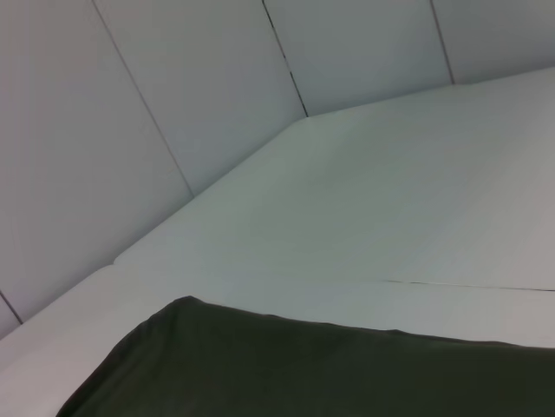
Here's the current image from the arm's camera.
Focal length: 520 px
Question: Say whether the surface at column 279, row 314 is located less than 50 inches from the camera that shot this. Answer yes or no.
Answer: Yes

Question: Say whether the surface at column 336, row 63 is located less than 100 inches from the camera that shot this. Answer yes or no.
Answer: Yes

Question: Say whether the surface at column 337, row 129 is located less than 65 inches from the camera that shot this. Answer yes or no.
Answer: Yes

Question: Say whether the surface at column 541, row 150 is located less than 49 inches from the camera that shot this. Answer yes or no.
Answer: Yes

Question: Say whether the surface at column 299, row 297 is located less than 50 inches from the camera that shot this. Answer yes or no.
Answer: Yes

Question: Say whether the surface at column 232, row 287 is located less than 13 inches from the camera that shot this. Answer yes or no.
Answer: No

